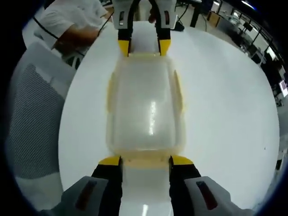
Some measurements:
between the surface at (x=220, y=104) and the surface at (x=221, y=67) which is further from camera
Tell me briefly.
It would be the surface at (x=221, y=67).
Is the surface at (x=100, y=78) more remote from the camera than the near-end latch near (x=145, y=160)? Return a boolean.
true
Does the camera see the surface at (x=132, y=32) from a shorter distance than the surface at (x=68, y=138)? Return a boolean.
false
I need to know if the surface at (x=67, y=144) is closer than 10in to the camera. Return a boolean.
true
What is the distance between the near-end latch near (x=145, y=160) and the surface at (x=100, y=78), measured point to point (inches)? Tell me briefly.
Straight line: 6.5in.
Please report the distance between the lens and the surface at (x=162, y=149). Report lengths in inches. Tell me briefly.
Estimated at 4.9in.
